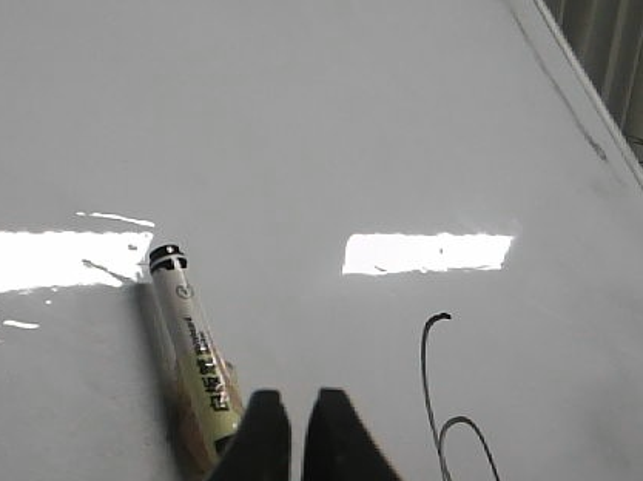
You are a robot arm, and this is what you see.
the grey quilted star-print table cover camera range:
no grey quilted star-print table cover in view
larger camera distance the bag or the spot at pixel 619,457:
not visible
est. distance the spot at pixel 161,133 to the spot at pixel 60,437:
0.148 meters
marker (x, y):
193,359
